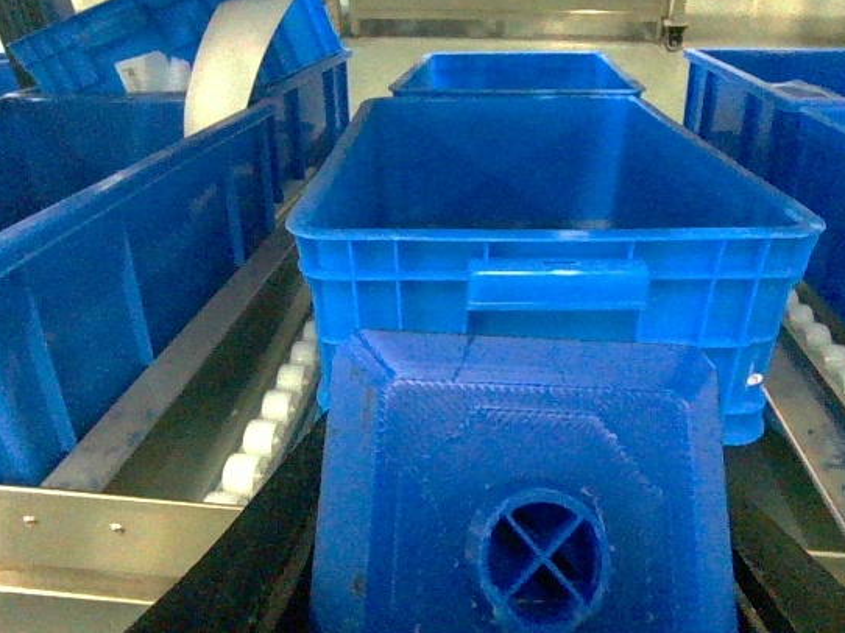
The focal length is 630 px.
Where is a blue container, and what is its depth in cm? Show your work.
Pixel: (591, 532)
Endpoints: (323, 482), (724, 482)
Span in pixels = 724 - 323 = 401 px
Real span ≈ 4.2 cm
Depth = focal length * real span / span in pixels = 630 * 4.2 / 401 = 6.6 cm
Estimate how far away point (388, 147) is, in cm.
74.8
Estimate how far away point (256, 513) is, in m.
0.07
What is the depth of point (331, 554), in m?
0.07
